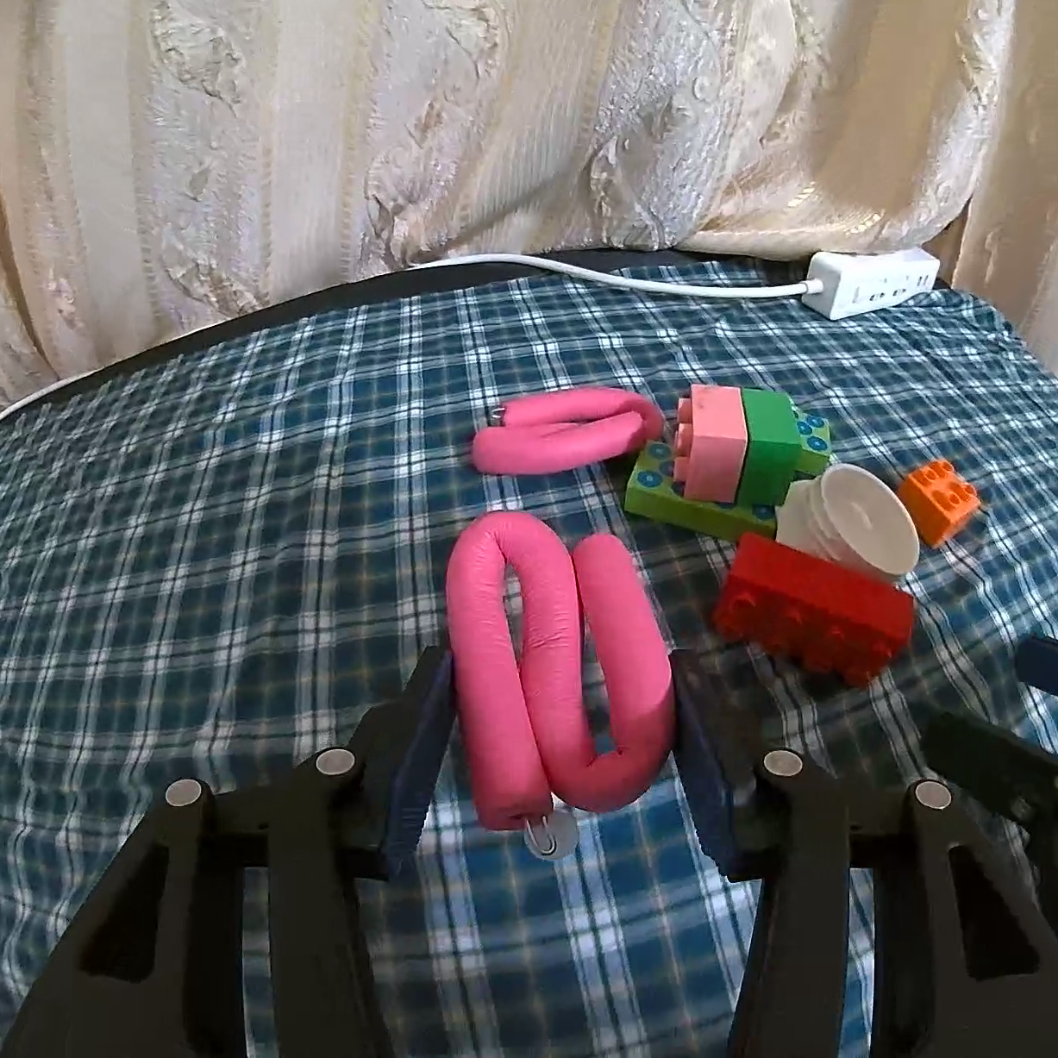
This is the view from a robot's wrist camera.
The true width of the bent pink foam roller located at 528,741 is 4.5 cm.
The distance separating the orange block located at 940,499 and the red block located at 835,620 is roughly 10.4 cm.
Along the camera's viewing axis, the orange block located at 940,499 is 18.8 cm out.
